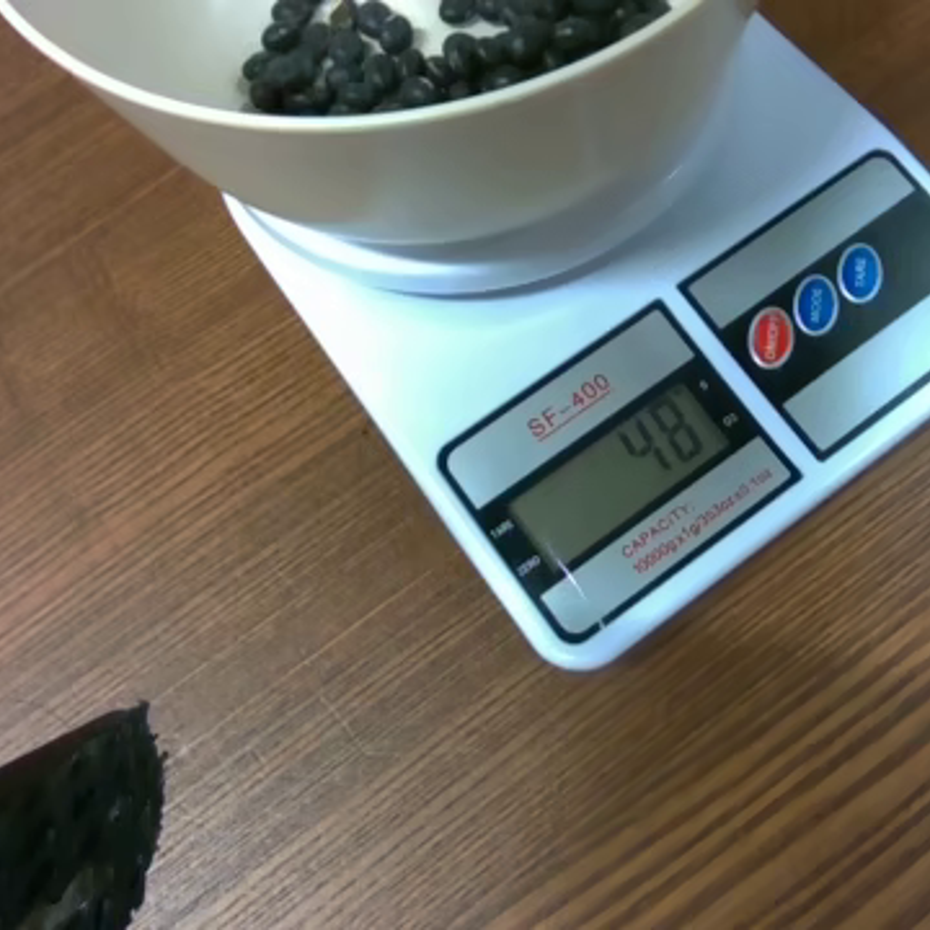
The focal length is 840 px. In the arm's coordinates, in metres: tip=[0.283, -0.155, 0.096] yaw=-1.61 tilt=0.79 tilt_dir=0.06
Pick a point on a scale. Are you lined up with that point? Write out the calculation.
Scale: pixel (629, 409)
Spot straight below the gripper: (608, 760)
Error right in the image ~ 0.007 m
Error up in the image ~ 0.079 m
Image right, in the arm's axes = (cos(yaw), sin(yaw)) = (cos(-1.61), sin(-1.61)) = (-0.039, -0.999)
Image up, in the arm's axes = (-sin(yaw), cos(yaw)) = (0.999, -0.039)
Move = error right * image right + error up * image up = 0.007 * (-0.039, -0.999) + 0.079 * (0.999, -0.039) = (0.079, -0.010) m
New position = tip + move = (0.283, -0.155) + (0.079, -0.010) = (0.362, -0.165) m
Length of the move = sqrt(0.079**2 + (-0.010)**2) = 0.080 m
Lined up (within 0.02 m)? 0.080 >= 0.02, so no
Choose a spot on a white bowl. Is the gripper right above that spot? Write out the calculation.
White bowl: pixel (450, 171)
Spot straight below the gripper: (608, 760)
Error right in the image ~ -0.022 m
Error up in the image ~ 0.096 m
Image right, in the arm's axes = (cos(yaw), sin(yaw)) = (cos(-1.61), sin(-1.61)) = (-0.039, -0.999)
Image up, in the arm's axes = (-sin(yaw), cos(yaw)) = (0.999, -0.039)
Move = error right * image right + error up * image up = -0.022 * (-0.039, -0.999) + 0.096 * (0.999, -0.039) = (0.097, 0.018) m
New position = tip + move = (0.283, -0.155) + (0.097, 0.018) = (0.380, -0.137) m
Length of the move = sqrt(0.097**2 + 0.018**2) = 0.099 m
Lined up (within 0.02 m)? 0.099 >= 0.02, so no
